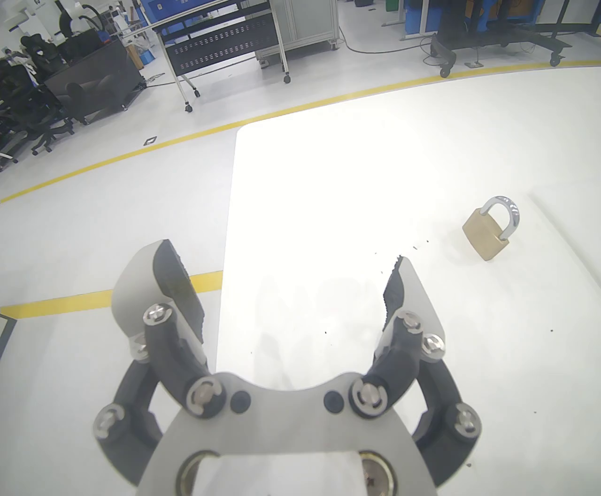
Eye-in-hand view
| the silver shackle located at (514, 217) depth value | 19 cm |
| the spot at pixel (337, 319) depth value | 23 cm |
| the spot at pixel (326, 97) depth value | 183 cm |
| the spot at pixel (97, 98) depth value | 264 cm |
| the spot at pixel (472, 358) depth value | 18 cm |
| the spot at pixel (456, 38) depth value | 172 cm |
